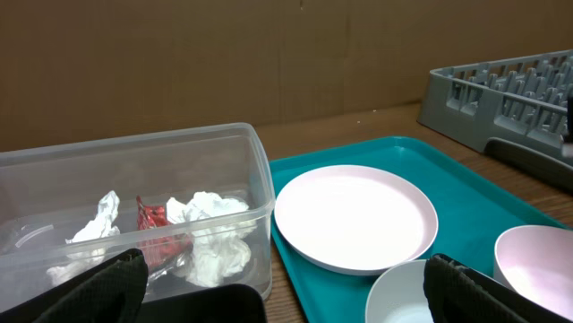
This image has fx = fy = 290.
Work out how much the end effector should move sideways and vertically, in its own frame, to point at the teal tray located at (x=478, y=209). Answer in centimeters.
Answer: 24.1 right / 14.1 down
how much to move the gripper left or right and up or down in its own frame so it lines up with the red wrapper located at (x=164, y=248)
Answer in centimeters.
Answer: 9.3 left / 8.4 down
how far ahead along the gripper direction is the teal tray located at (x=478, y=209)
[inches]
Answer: 9.1
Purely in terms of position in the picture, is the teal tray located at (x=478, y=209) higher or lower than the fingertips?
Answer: higher
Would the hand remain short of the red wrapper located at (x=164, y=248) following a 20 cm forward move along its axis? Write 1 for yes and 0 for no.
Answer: 0
